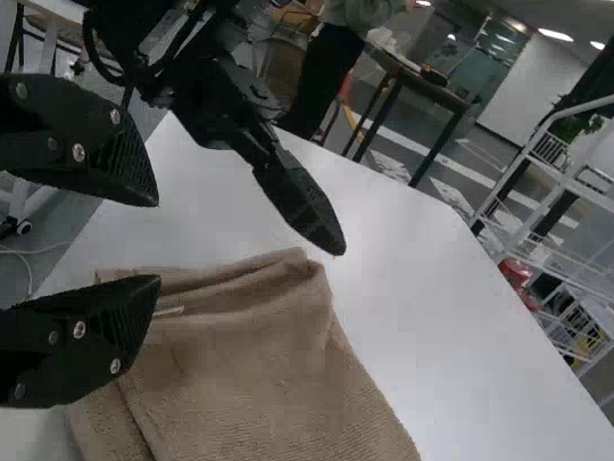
> Determine the distance from the surface at (22, 139) to the towel at (273, 401). In cm, please.
The estimated distance from the towel at (273, 401) to the surface at (22, 139) is 22.7 centimeters.
> Which has the lower depth value, the surface at (287, 396) or the surface at (425, 177)?
In the comparison between the surface at (287, 396) and the surface at (425, 177), the closer to the camera is the surface at (287, 396).
> How far is the surface at (531, 405) located from the surface at (287, 396)? In cm, please.
The vector from the surface at (531, 405) to the surface at (287, 396) has a length of 31.0 centimeters.
> Does the camera see the towel at (273, 401) from a shorter distance than the surface at (531, 405)? (Y/N)
Y.
> With the surface at (22, 139) as zero, what's the depth of the surface at (214, 393)? In cm, please.
The distance from the camera to the surface at (214, 393) exceeds that to the surface at (22, 139) by 16.2 centimeters.
